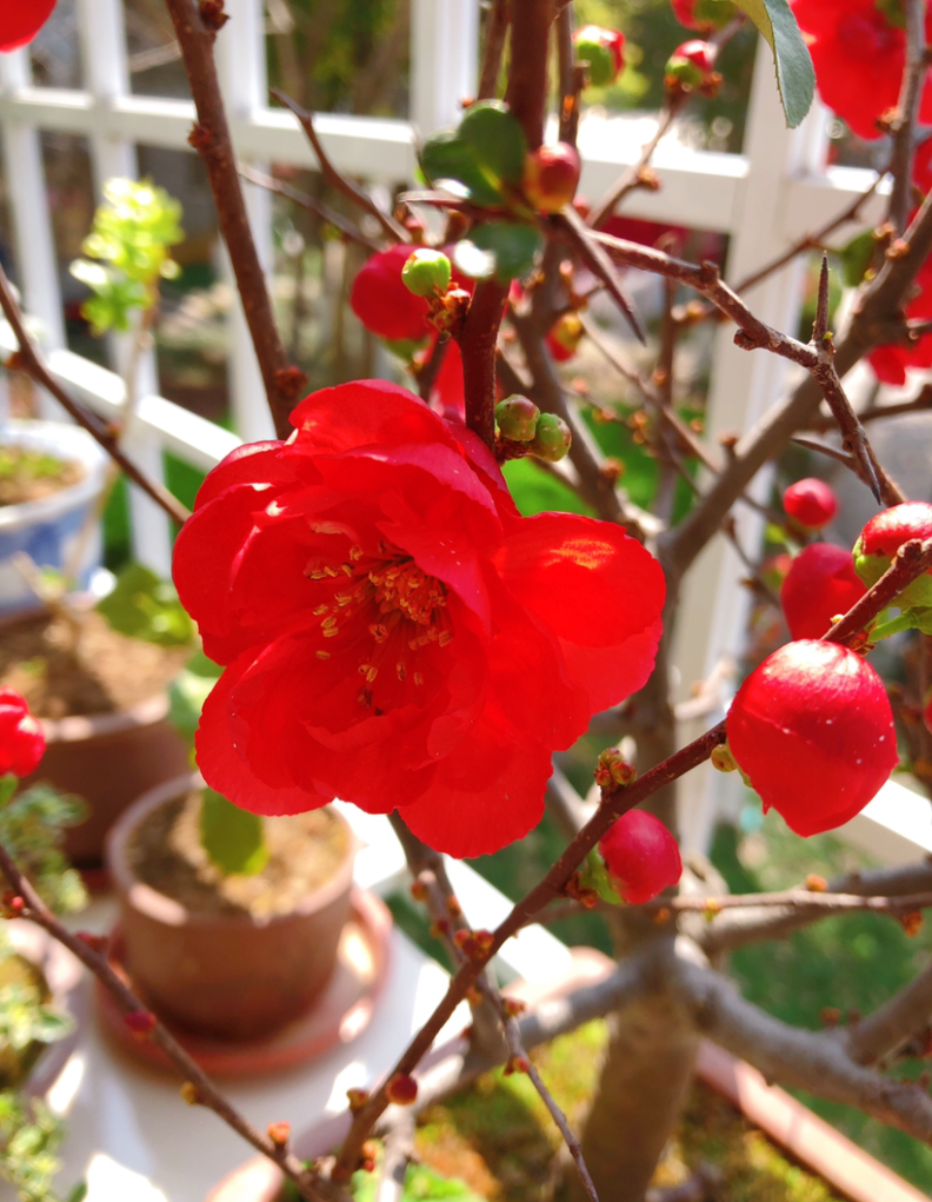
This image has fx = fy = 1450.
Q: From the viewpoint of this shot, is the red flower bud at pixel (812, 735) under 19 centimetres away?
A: yes
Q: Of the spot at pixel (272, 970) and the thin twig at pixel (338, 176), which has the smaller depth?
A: the thin twig at pixel (338, 176)
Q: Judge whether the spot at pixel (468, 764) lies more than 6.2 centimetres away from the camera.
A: yes
